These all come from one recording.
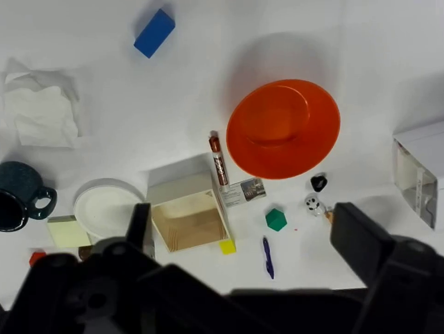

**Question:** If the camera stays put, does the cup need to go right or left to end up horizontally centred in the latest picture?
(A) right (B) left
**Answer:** (A) right

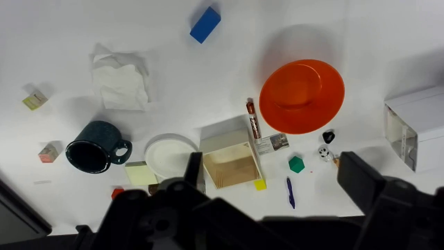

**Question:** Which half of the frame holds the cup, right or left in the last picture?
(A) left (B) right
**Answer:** (A) left

